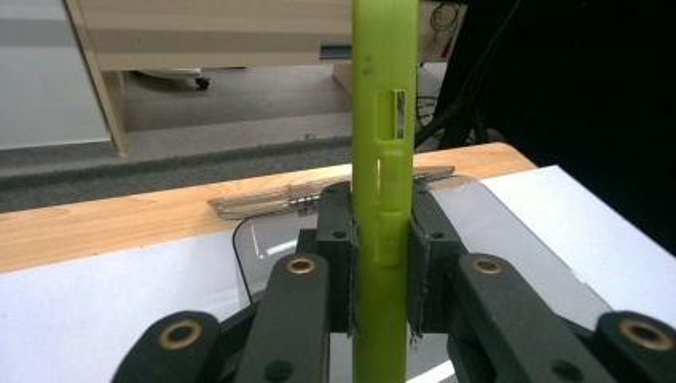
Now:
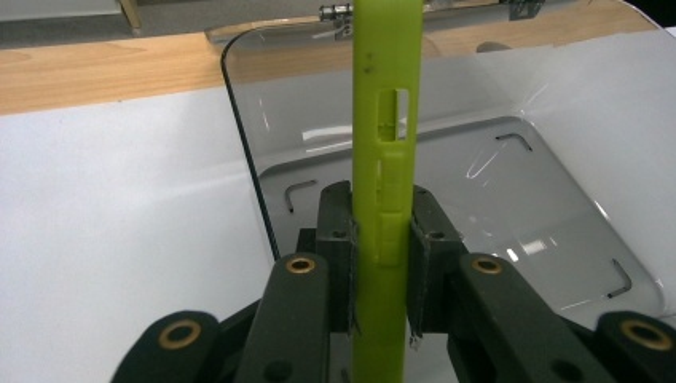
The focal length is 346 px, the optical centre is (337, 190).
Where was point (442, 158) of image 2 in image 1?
hidden
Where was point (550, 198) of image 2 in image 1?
hidden
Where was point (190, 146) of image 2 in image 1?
[195, 279]
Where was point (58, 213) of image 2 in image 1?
[95, 339]
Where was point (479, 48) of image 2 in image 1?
hidden
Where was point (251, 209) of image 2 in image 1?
hidden
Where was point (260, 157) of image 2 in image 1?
[247, 285]
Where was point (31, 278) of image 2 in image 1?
out of view
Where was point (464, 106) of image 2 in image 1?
hidden
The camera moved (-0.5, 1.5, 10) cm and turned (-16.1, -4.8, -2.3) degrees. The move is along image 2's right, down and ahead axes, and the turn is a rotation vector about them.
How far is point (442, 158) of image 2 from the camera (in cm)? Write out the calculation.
Match in image 1: hidden, so can't triangulate
Depth ≈ 24.6 cm
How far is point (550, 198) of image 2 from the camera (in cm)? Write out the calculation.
Match in image 1: hidden, so can't triangulate
Depth ≈ 23.9 cm
